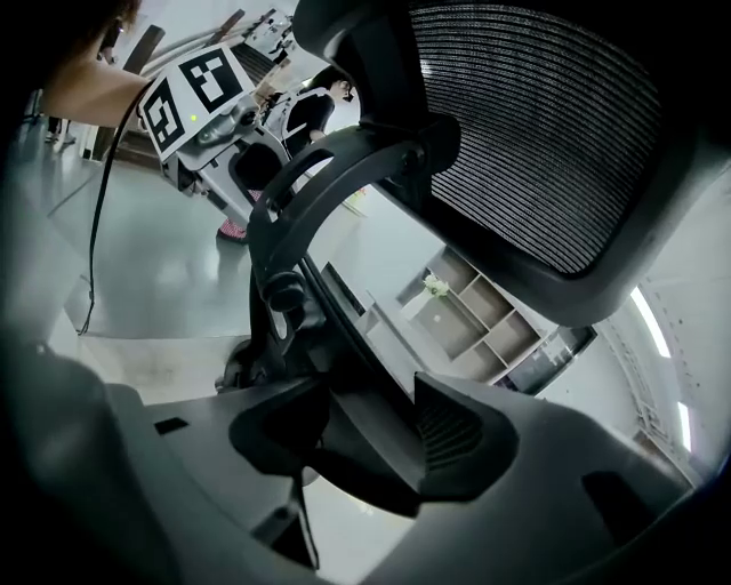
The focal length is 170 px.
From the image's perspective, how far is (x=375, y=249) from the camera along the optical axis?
1.46 m

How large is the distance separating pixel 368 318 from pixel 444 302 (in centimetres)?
57.4

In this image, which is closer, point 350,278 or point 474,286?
point 474,286

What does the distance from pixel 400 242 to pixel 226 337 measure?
130.4 centimetres

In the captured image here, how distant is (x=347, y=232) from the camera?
4.750 feet

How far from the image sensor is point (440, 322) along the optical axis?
120.7 centimetres

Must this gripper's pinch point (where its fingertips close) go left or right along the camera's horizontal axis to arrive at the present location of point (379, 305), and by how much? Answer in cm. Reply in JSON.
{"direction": "right", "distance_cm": 7.4}

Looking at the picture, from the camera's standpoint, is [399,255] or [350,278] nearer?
[399,255]

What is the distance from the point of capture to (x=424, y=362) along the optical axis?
2.719ft

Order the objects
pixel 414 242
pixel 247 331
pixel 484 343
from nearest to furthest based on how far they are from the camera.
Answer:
pixel 247 331 < pixel 484 343 < pixel 414 242

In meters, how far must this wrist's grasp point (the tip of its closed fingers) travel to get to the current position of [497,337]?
1.24

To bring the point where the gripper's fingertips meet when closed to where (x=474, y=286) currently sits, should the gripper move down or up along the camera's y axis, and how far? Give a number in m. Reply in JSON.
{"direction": "up", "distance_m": 0.089}

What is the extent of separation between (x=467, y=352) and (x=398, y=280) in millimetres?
728

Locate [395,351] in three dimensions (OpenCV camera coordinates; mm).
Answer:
(209, 458, 1274)

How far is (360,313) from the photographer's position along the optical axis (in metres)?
1.61

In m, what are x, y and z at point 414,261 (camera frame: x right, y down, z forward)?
(0.341, -0.228, 1.255)

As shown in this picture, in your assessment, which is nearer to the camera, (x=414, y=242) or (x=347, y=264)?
(x=414, y=242)

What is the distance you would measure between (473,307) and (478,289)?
0.413 ft

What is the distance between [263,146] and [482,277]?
48.92 inches

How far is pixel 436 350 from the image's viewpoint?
42.02 inches

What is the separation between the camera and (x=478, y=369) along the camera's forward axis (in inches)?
39.92

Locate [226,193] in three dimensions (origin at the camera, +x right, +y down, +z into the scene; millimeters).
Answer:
(-138, -95, 126)

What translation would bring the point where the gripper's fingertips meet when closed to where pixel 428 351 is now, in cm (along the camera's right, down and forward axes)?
(36.8, 30.4, 86.4)

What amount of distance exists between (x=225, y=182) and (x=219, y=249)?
4.559 ft

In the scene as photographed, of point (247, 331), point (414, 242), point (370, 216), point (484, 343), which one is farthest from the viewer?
point (370, 216)

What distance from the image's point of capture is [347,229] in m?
1.43

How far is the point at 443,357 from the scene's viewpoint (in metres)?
1.06
